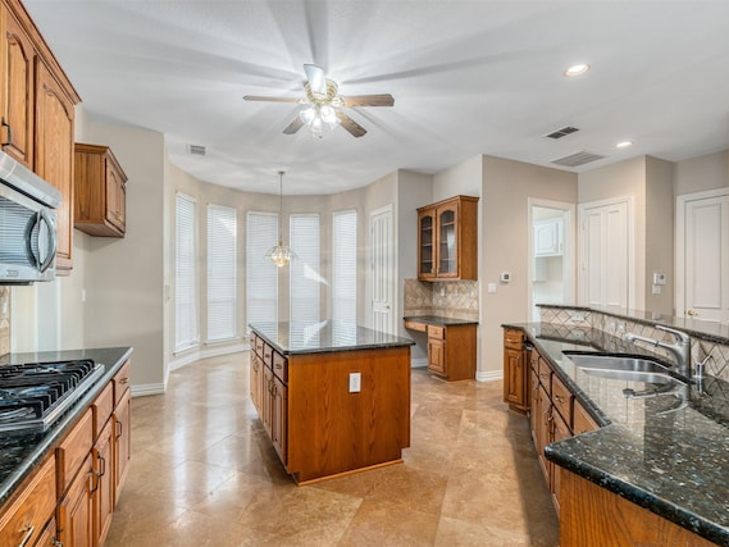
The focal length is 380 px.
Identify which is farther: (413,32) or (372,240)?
(372,240)

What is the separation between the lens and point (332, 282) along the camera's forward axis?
724cm

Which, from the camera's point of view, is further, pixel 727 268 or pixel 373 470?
pixel 727 268

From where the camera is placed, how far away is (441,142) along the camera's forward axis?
456 centimetres

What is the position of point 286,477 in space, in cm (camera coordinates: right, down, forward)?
(-53, 139, 255)

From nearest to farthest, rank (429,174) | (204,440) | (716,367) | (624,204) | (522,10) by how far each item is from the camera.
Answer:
(716,367) < (522,10) < (204,440) < (624,204) < (429,174)

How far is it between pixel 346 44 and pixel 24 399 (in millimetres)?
2641

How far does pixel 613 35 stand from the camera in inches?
100

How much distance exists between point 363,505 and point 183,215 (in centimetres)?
502

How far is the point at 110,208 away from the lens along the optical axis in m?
3.35

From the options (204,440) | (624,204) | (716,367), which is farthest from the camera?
(624,204)

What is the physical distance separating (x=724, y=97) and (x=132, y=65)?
16.5 ft

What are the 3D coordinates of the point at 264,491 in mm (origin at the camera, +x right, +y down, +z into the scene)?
(-640, 1391, 2386)

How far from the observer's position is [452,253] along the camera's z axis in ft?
16.9

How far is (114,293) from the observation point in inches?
158

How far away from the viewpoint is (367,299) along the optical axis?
6562mm

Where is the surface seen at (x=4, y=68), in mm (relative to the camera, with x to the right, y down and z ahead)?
(-1444, -822, 1471)

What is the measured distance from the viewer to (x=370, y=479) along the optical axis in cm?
254

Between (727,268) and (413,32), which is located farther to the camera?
(727,268)

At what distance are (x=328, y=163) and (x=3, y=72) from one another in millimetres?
4046

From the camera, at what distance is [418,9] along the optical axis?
89.2 inches

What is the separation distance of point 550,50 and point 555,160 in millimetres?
2777

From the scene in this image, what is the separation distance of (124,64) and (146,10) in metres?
0.75
